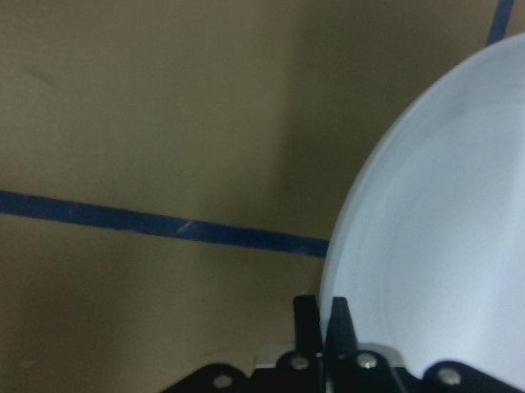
- finger alignment to the plate at (x=458, y=259): 0.066 meters right, 0.009 meters up
- approach-axis distance from the fingertips to the plate at (x=458, y=259): 0.044 meters
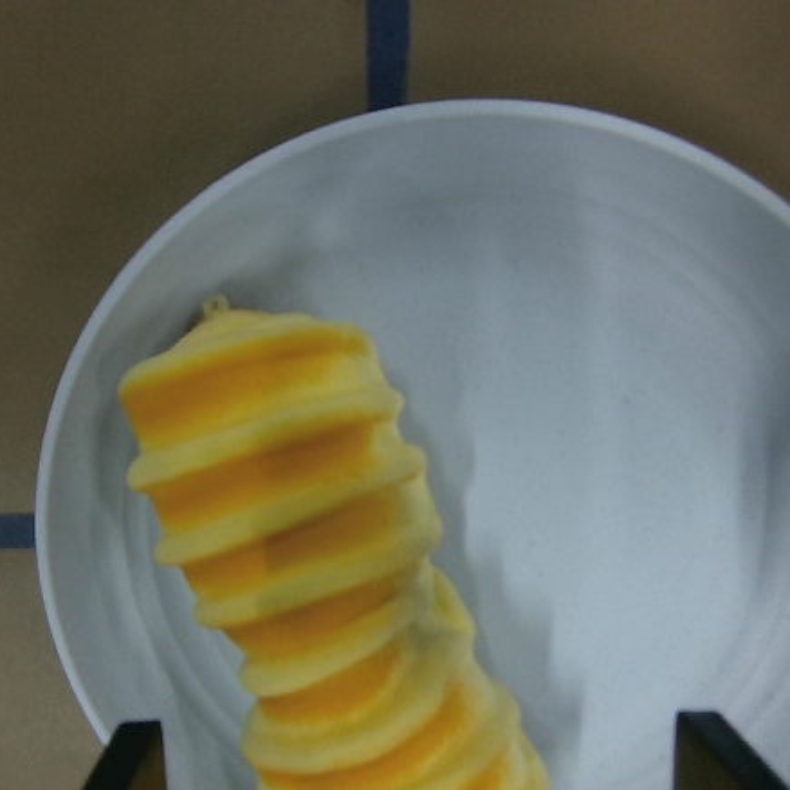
- finger alignment to the plate at (x=662, y=413): 0.063 meters right, 0.057 meters up
- approach-axis distance from the fingertips to the plate at (x=662, y=413): 0.048 meters
